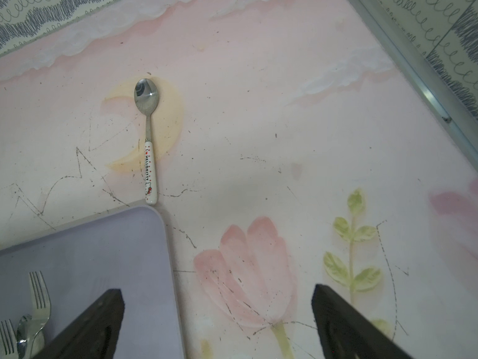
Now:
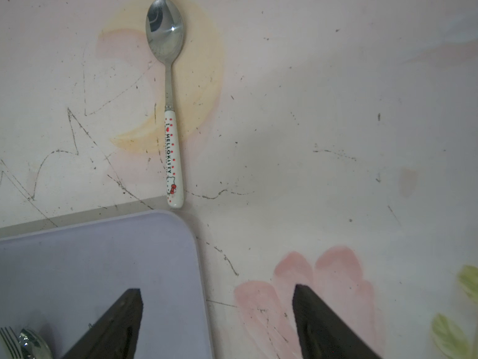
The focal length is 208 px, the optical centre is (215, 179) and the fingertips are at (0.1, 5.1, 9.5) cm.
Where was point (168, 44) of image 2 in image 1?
[148, 103]
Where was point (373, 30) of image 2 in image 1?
[267, 89]
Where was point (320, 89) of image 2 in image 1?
[241, 122]
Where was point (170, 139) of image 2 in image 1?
[148, 158]
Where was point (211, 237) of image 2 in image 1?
[177, 223]
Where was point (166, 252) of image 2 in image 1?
[144, 238]
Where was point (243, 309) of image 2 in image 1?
[200, 272]
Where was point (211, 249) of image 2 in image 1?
[176, 231]
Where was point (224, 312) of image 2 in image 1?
[187, 277]
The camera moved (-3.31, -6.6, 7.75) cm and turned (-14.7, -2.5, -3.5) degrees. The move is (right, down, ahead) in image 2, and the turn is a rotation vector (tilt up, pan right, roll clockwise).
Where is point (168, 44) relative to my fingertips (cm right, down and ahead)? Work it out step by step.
In image 1: (148, 103)
Lens distortion: small
With the camera's turn undone = (148, 103) rotated by (14.7, 2.5, 3.5) degrees = (156, 32)
Shift in x = 156 - 168 = -12 px
Pixels from centre = 156 - 215 = -59 px
Depth = (focal length × move right - pixels from centre × move ahead) / shift = (208 × (-3.31) - (-59) × 7.75) / (-12) = (-688.48 - (-457.25)) / (-12) = -231.23 / (-12) = 19.3 cm
Right of the camera ≈ -4.3 cm
Down from the camera ≈ -11.7 cm
Offset = (right, down, depth) - fingertips = (-4.3, -11.7, 19.3) - (0.1, 5.1, 9.5) = (-4.4, -16.8, 9.8) cm
Between the fingers? no
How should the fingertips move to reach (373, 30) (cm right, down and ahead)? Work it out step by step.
In image 1: (267, 89)
Lens distortion: small
With the camera's turn undone = (267, 89) rotated by (14.7, 2.5, 3.5) degrees = (295, 19)
Shift in x = 295 - 373 = -78 px
Pixels from centre = 295 - 215 = 80 px
Depth = (focal length × move right - pixels from centre × move ahead) / shift = (208 × (-3.31) - 80 × 7.75) / (-78) = (-688.48 - 620) / (-78) = -1308.48 / (-78) = 16.8 cm
Right of the camera ≈ 12.8 cm
Down from the camera ≈ -11.3 cm
Offset = (right, down, depth) - fingertips = (12.8, -11.3, 16.8) - (0.1, 5.1, 9.5) = (12.7, -16.4, 7.3) cm
Between the fingers? no
